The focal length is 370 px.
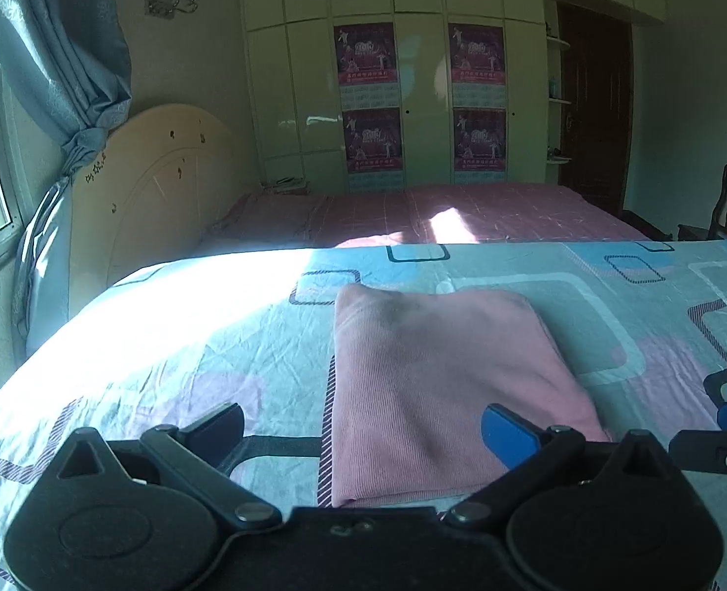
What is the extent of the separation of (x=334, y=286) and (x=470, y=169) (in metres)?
2.299

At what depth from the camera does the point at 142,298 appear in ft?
1.853

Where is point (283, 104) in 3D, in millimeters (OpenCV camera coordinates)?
(-559, -1342, 2292)

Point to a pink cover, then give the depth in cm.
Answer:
[423, 217], 150.6 cm

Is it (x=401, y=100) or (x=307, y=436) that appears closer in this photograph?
(x=307, y=436)

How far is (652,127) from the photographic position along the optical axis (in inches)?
95.20

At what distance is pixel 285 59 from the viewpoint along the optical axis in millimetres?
2112

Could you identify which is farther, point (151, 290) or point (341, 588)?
point (151, 290)

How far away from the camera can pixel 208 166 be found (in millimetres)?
1567

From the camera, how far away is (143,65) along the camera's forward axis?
1.031 m

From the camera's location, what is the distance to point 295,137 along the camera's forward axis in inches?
95.16

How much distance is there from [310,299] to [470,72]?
94.16 inches

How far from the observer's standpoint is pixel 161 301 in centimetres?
55.7

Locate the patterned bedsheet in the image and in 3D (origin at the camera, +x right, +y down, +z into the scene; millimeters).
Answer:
(176, 355), at (-245, 75, 434)

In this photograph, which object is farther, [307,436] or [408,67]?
[408,67]

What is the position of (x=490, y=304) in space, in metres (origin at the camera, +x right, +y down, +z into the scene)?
(0.153, 0.010, 0.428)

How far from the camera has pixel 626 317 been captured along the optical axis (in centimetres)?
43.7

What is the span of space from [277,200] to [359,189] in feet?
2.659

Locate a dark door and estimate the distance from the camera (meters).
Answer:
(595, 108), 2.596 meters

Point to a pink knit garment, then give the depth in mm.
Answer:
(447, 369), 333 mm

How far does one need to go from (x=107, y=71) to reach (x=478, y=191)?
5.671ft
